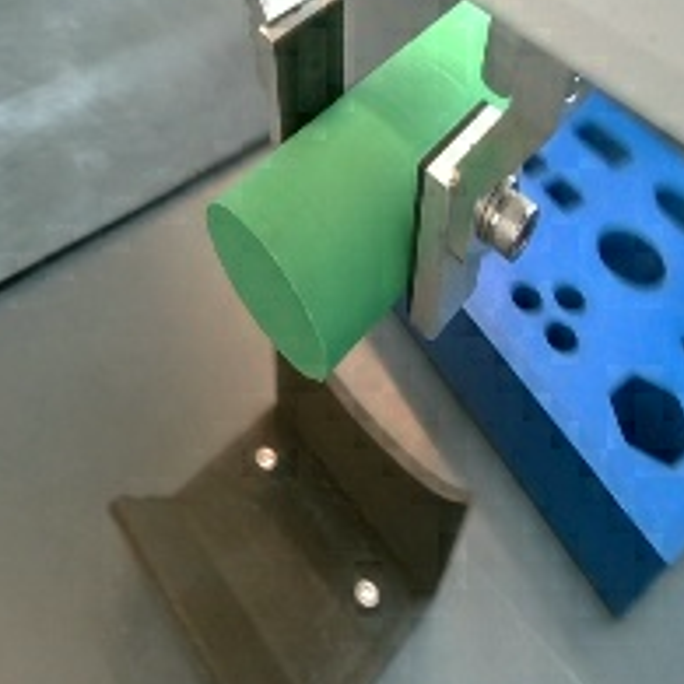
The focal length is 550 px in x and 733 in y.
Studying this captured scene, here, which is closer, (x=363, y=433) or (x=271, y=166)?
(x=271, y=166)

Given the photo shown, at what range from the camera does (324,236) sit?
122mm

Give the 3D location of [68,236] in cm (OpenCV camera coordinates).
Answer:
(-18.6, -5.4, 37.0)

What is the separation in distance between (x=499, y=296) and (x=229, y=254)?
218 mm

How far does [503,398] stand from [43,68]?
33.9cm

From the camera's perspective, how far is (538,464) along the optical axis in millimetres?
293

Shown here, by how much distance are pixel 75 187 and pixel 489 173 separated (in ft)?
1.118

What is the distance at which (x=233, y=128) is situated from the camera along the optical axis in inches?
17.22

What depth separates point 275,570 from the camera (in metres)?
0.270

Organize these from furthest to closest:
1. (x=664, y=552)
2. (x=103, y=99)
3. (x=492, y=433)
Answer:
(x=103, y=99) → (x=492, y=433) → (x=664, y=552)

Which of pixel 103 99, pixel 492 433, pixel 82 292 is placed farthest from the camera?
pixel 103 99

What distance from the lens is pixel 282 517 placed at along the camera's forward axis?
284 millimetres

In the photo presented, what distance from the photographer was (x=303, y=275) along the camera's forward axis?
119 millimetres

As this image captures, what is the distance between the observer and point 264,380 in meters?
0.336

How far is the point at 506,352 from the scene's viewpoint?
29.5 cm

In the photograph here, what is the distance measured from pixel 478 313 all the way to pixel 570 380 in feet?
0.181

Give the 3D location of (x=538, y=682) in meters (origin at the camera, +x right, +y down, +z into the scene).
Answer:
(0.094, 0.122, 0.260)

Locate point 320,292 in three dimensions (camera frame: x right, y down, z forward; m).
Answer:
(-0.005, -0.008, 0.120)

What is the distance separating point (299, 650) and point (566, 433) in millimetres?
151

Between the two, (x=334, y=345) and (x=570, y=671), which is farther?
(x=570, y=671)

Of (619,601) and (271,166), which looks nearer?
(271,166)

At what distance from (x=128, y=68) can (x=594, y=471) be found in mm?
365

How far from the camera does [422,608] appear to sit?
267mm
